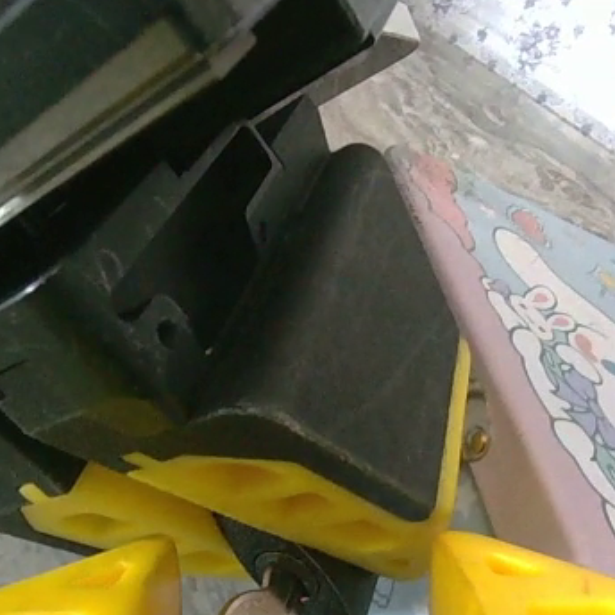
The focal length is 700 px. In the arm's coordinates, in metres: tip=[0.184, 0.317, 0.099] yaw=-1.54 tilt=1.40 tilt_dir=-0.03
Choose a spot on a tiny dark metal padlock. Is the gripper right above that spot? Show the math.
Tiny dark metal padlock: at (301, 583)
Going straight down, the gripper lands at: (307, 570)
Offset right in the picture ≈ 0.002 m
Offset up in the picture ≈ 0.003 m
Picture right, in the arm's axes = (cos(yaw), sin(yaw)) = (cos(-1.54), sin(-1.54)) = (0.031, -1.000)
Picture up, in the arm's axes = (-sin(yaw), cos(yaw)) = (1.000, 0.031)
Move = offset right × picture right + offset up × picture up = 0.002 × (0.031, -1.000) + 0.003 × (1.000, 0.031) = (0.003, -0.002) m
Target = tip + move = (0.184, 0.317) + (0.003, -0.002) = (0.187, 0.315) m
Distance to move = √(0.003² + (-0.002)²) = 0.004 m
Lined up (within 0.02 m)? 0.004 < 0.02, so yes
